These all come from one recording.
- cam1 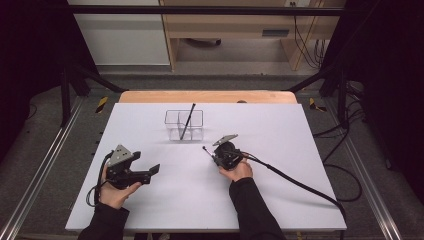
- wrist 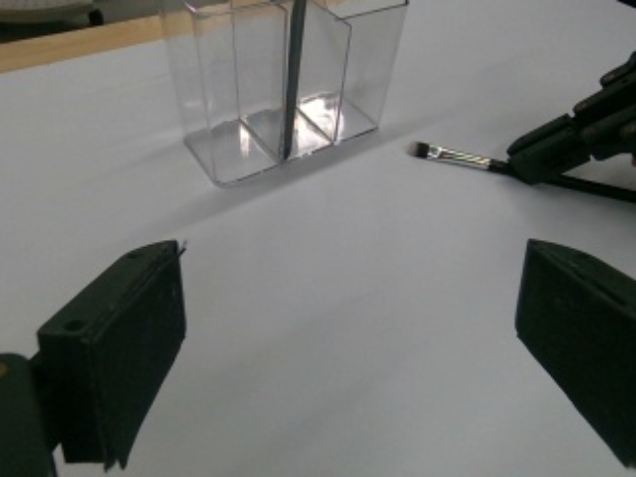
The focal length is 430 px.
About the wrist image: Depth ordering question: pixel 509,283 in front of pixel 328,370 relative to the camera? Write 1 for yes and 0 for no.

0

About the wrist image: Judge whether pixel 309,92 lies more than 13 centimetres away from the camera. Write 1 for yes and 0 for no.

1

